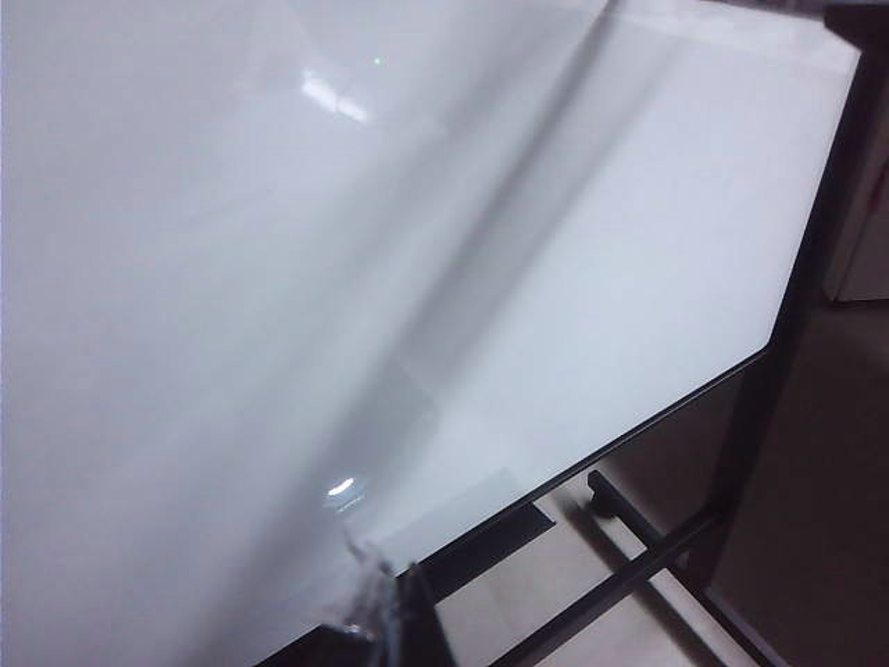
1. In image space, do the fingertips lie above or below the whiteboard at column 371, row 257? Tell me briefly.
In the photo, the fingertips are below the whiteboard at column 371, row 257.
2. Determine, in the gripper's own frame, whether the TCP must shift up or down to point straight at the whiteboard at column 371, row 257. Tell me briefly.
Shift down.
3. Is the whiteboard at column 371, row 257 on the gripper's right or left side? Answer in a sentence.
The side of the gripper that the whiteboard is on is the left.
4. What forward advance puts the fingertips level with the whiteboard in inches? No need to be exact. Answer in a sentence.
Ignoring sideways offset, the whiteboard is ahead of the fingertips along the gripper's axis by 10 in.
